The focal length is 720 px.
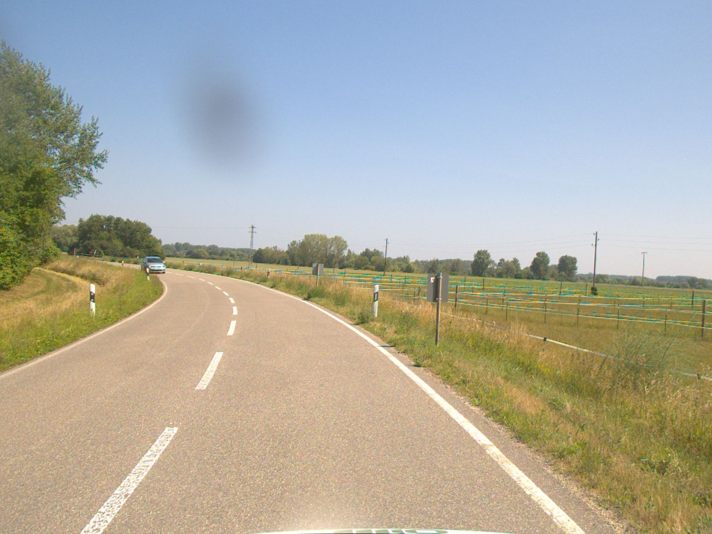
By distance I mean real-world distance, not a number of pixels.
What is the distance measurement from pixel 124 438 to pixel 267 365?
179 inches

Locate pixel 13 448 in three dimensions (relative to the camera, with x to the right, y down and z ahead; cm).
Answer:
(-287, 145, 601)

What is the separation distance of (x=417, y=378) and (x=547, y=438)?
3461mm

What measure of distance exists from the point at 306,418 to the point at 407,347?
581 centimetres

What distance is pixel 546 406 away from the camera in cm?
793

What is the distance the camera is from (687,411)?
7.57 m

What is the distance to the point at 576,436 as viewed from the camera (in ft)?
21.5

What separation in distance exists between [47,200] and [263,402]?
39.0 metres

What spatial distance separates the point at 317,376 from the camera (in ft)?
32.2

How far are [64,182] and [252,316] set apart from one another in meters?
28.9

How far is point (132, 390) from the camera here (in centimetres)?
875

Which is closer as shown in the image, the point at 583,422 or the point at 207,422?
the point at 207,422

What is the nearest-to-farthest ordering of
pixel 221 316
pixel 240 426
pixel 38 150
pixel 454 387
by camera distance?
pixel 240 426 < pixel 454 387 < pixel 221 316 < pixel 38 150

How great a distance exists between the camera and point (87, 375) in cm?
994

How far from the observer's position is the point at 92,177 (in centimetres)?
5155

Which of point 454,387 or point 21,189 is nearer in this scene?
point 454,387

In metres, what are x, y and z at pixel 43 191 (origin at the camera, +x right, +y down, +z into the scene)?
(-18.75, -4.34, 43.03)

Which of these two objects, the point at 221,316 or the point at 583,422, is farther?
the point at 221,316

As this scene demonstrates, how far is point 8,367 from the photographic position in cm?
1076

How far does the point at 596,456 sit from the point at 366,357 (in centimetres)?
660

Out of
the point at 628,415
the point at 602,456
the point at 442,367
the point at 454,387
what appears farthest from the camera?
the point at 442,367

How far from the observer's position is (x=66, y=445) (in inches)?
242

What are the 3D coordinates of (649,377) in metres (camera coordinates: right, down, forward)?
(4.01, 1.44, 9.82)
